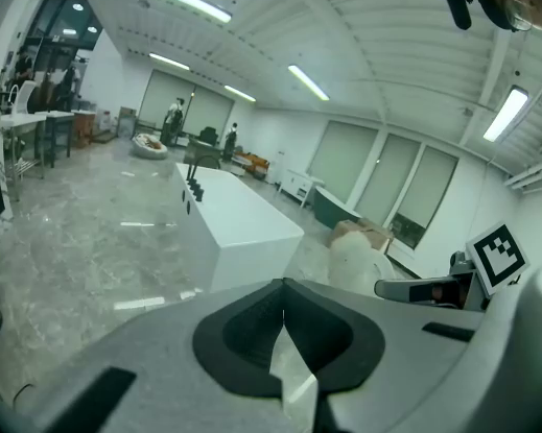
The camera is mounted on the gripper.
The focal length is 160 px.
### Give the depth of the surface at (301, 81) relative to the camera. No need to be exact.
10 feet.

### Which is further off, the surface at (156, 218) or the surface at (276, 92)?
The surface at (276, 92).

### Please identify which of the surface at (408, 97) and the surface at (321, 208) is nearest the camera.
The surface at (408, 97).

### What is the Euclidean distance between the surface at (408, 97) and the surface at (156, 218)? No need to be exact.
14 feet.

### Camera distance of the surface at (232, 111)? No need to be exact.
20 feet.

